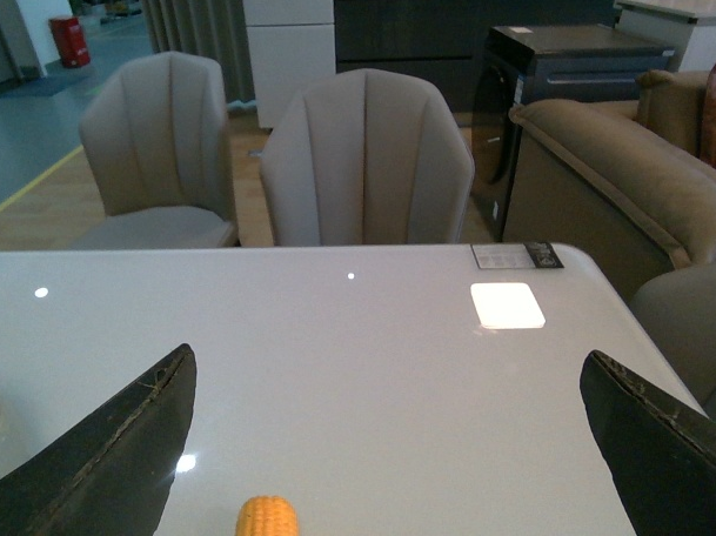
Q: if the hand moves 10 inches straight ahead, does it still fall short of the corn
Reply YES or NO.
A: NO.
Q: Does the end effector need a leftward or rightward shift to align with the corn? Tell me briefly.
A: The corn? left.
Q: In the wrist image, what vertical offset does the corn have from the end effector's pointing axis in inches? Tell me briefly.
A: Looks like 11.3 inches down.
